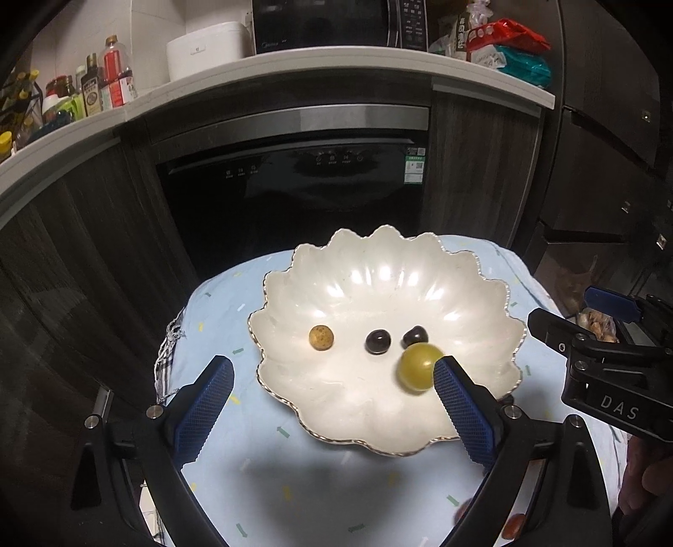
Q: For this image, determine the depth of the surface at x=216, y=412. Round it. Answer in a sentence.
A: Its depth is about 3 inches.
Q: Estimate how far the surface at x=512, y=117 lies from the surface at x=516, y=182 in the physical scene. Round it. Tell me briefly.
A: Looks like 7 inches.
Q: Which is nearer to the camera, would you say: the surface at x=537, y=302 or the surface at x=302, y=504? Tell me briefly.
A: The surface at x=302, y=504, by the look of it.
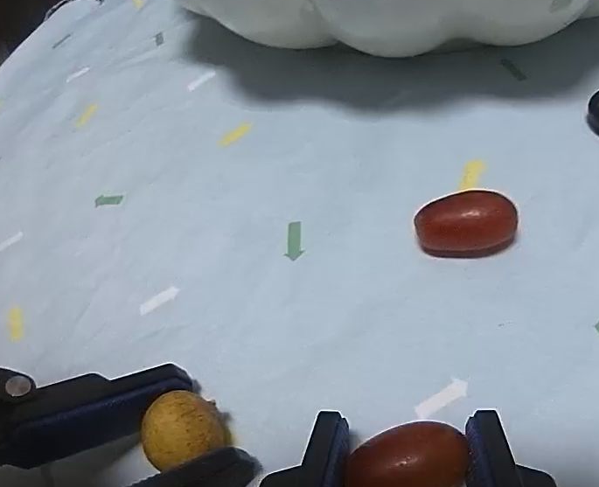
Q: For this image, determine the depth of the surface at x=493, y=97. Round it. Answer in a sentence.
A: Its depth is about 8 inches.
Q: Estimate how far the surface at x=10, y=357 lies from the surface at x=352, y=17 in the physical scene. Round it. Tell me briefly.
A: Looks like 7 inches.
